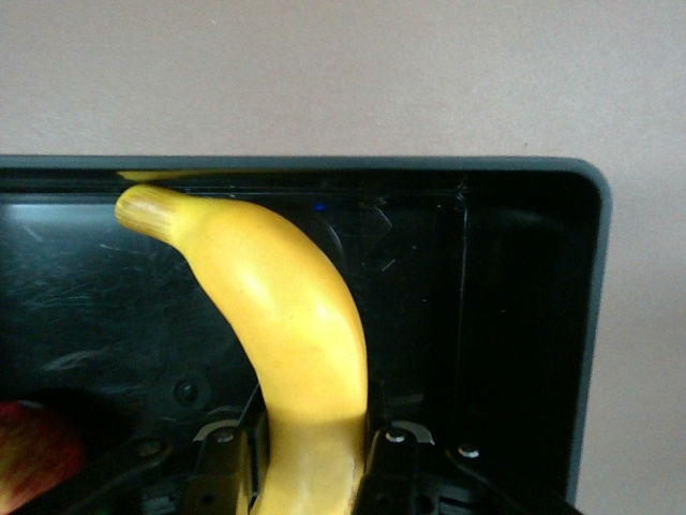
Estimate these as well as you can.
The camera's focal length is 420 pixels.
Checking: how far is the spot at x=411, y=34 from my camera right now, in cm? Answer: 20 centimetres
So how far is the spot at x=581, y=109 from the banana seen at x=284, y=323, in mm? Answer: 190 millimetres
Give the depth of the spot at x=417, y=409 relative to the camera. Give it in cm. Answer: 24 centimetres
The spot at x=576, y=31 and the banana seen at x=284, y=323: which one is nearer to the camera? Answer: the banana seen at x=284, y=323
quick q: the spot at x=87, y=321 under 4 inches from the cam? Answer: no
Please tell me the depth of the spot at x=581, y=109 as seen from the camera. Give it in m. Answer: 0.21 metres
